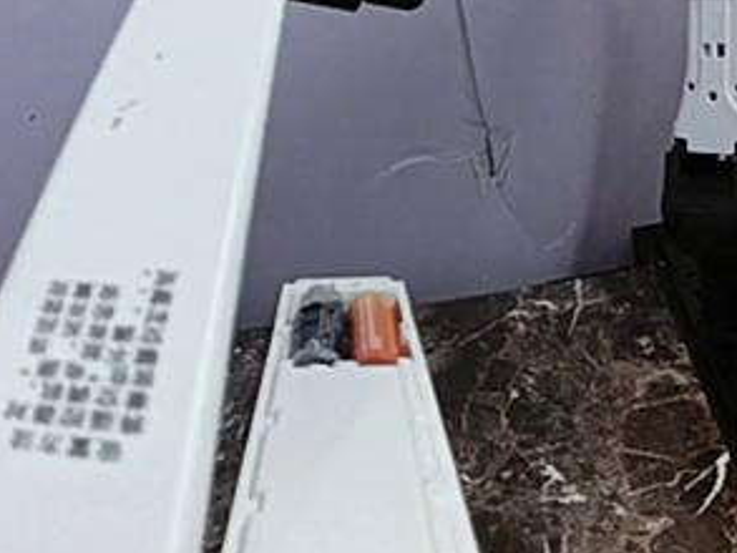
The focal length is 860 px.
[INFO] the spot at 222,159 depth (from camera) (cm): 11.1
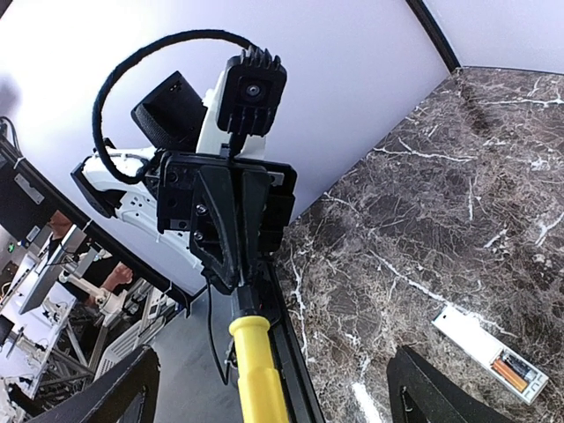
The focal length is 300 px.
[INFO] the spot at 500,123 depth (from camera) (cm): 42.2
